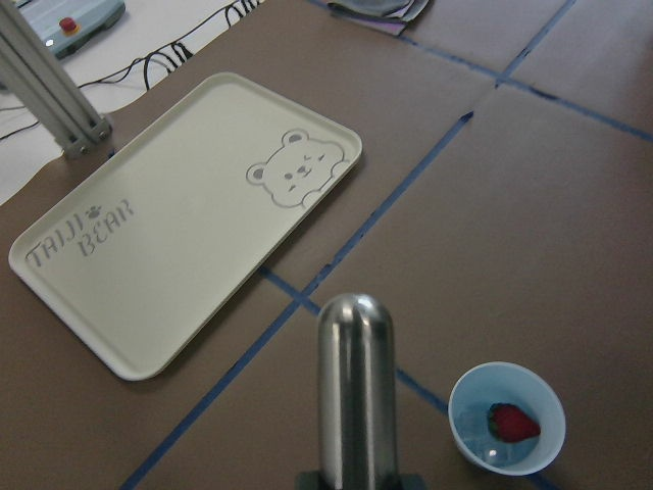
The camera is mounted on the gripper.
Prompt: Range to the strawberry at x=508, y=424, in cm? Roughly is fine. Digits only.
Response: 38

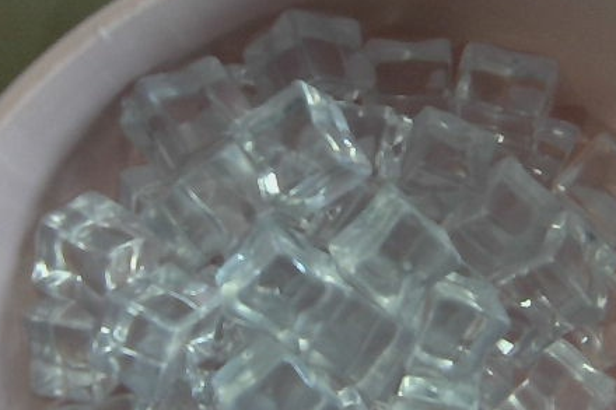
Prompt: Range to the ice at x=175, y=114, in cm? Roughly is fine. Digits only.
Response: 16

